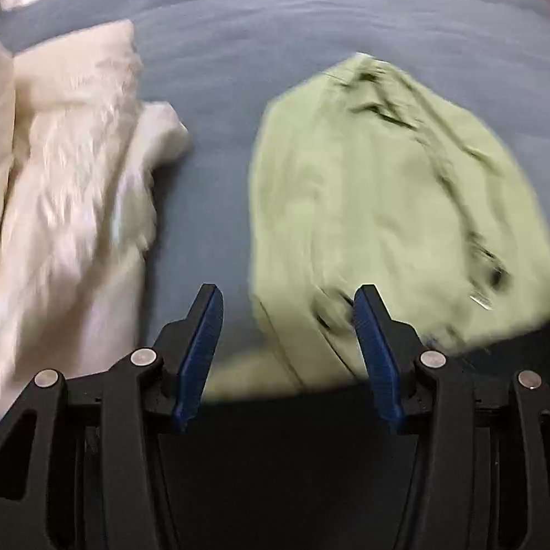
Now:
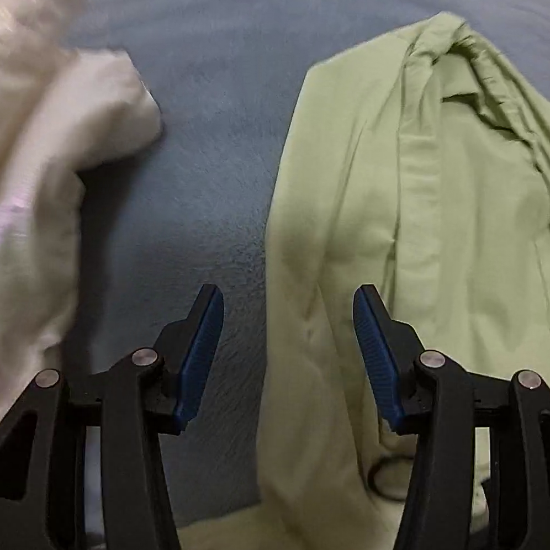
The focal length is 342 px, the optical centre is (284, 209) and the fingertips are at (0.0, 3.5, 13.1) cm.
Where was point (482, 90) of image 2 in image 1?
[383, 99]
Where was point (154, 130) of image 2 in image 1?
[188, 146]
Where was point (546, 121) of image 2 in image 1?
[436, 111]
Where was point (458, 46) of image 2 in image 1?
[365, 74]
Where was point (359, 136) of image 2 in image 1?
[299, 146]
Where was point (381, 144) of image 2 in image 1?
[313, 148]
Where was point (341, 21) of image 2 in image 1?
[295, 68]
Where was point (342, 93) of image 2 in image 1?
[289, 119]
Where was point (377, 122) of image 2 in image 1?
[310, 135]
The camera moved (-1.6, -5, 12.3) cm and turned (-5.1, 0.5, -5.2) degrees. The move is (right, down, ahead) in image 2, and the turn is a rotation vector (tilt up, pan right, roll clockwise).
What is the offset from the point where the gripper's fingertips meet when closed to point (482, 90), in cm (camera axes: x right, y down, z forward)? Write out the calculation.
In image 1: (383, 99)
Lens distortion: too large to triangulate
Estimated depth ≈ 16.8 cm
Right of the camera ≈ 11.8 cm
Down from the camera ≈ -7.0 cm
Offset = (right, down, depth) − fingertips = (11.8, -7.0, 16.8) − (0.0, 3.5, 13.1) = (11.8, -10.5, 3.7) cm
Between the fingers? no
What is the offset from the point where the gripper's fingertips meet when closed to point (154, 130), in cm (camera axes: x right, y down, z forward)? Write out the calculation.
In image 1: (188, 146)
Lens distortion: too large to triangulate
Estimated depth ≈ 15.0 cm
Right of the camera ≈ -6.1 cm
Down from the camera ≈ -3.7 cm
Offset = (right, down, depth) − fingertips = (-6.1, -3.7, 15.0) − (0.0, 3.5, 13.1) = (-6.1, -7.2, 1.9) cm
Between the fingers? no
